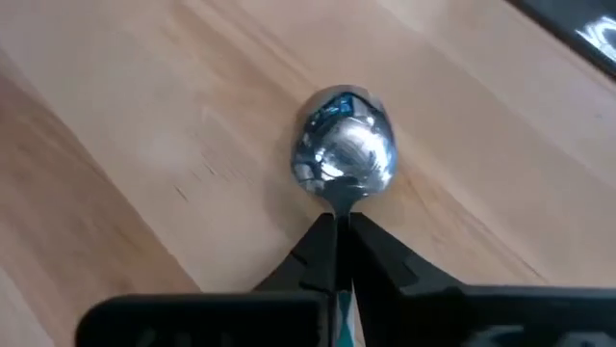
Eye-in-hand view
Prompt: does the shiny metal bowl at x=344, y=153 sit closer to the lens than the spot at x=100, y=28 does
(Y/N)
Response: Y

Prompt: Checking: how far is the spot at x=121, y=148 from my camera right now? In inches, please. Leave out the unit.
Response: 5

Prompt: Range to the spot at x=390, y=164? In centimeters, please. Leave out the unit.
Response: 10

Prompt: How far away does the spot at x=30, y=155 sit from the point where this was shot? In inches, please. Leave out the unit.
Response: 4

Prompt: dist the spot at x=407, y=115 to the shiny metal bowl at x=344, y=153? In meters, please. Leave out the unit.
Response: 0.04

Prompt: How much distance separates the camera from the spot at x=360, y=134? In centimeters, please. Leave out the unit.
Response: 10

